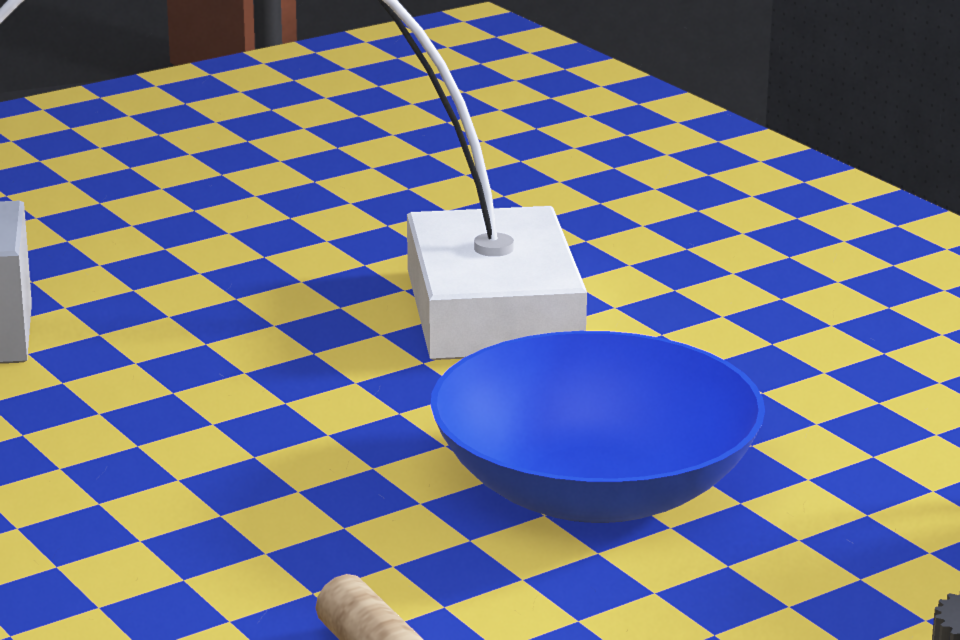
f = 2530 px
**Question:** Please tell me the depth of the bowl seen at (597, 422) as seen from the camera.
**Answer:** 4.1 ft

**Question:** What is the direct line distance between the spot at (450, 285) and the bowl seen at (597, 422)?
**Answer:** 0.4 ft

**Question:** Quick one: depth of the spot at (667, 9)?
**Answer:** 13.9 ft

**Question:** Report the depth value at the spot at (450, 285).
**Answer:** 4.3 ft

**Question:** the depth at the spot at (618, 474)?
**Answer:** 4.0 ft

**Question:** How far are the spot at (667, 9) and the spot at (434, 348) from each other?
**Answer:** 9.7 ft

